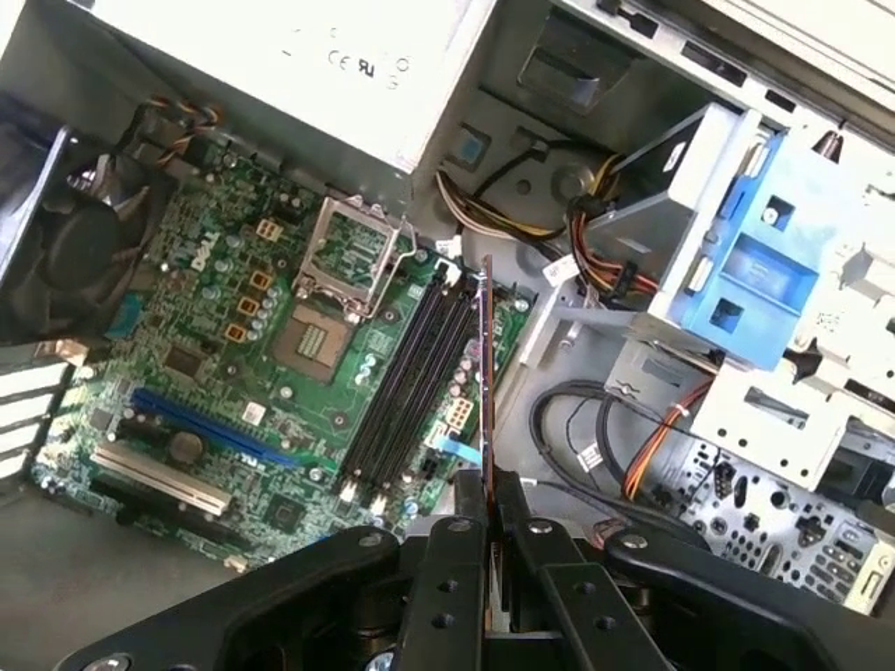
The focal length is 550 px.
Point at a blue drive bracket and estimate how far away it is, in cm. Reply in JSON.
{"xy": [781, 215], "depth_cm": 21.3}
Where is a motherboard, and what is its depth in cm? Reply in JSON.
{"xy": [277, 397], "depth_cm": 35.5}
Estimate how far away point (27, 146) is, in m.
0.20
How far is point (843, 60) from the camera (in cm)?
19.9
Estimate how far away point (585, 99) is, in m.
0.21
